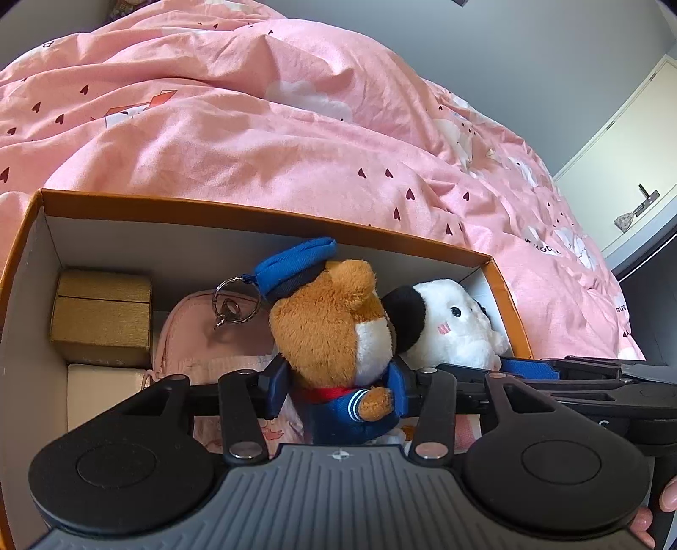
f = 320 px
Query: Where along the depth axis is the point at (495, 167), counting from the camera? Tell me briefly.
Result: The camera is 74.5 centimetres from the point at (495, 167).
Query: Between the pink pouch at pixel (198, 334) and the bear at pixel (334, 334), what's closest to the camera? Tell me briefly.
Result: It's the bear.
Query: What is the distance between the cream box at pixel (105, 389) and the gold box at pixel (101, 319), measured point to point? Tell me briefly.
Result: 4.2 centimetres
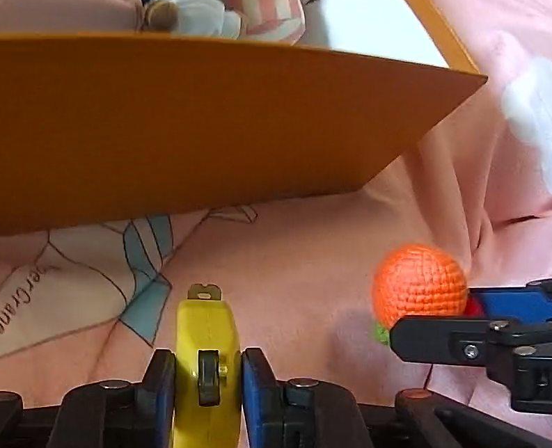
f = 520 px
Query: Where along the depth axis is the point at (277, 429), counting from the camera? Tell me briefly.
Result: The camera is 9.9 centimetres from the point at (277, 429).
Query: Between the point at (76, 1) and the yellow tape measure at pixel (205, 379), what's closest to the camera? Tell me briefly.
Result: It's the yellow tape measure at pixel (205, 379).
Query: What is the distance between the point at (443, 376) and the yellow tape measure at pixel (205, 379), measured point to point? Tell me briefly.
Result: 17.1 centimetres
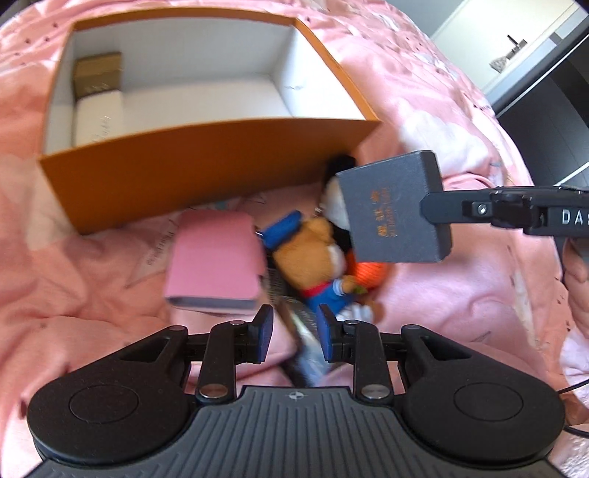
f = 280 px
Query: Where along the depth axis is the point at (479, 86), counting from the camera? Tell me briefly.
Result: The camera is 156.0 centimetres from the point at (479, 86).
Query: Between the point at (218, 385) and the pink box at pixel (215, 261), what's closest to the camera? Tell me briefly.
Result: It's the point at (218, 385).
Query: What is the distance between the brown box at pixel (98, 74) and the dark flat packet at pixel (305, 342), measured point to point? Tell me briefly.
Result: 34.2 centimetres
